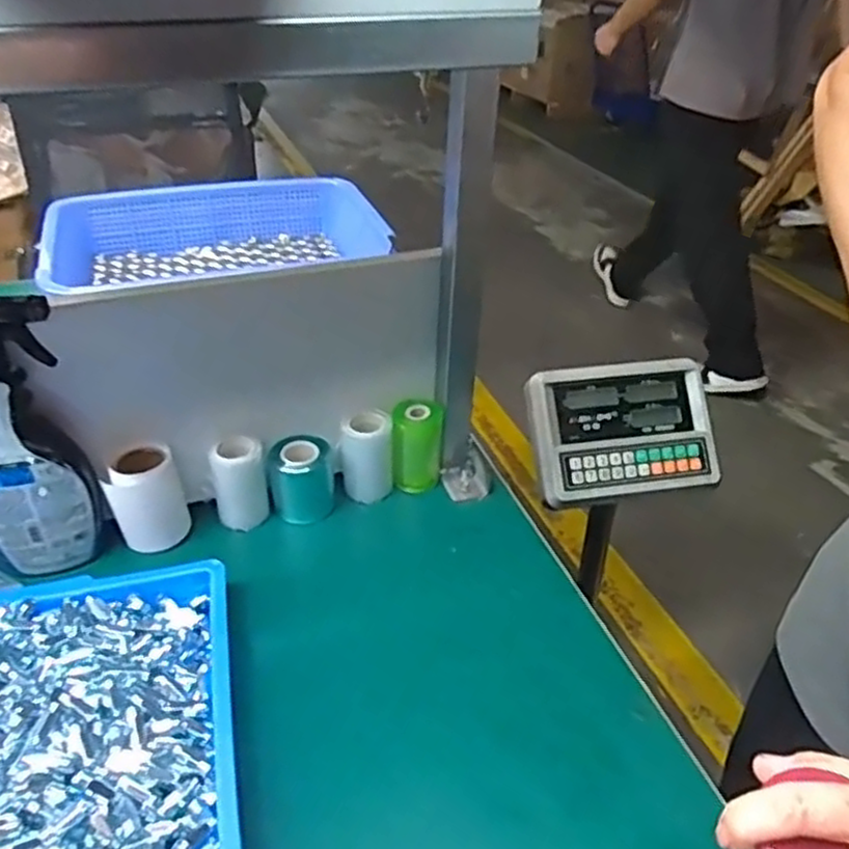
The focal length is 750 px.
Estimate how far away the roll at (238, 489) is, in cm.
70.5
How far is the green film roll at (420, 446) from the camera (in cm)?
75.7
